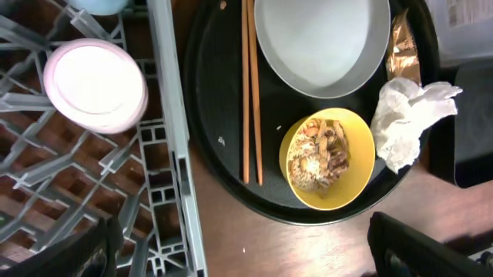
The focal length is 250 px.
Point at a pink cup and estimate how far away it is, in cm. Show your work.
Pixel: (95, 85)
Endpoints: (77, 124), (116, 46)
Apparent size = sqrt((116 - 77)^2 + (124 - 46)^2) = 87 px
Real size: about 5.9 cm
Distance = focal length * real size / apparent size = 250 * 5.9 / 87 = 17.0 cm
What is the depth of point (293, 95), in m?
0.32
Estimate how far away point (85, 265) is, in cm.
7.4
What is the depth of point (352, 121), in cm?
30.3
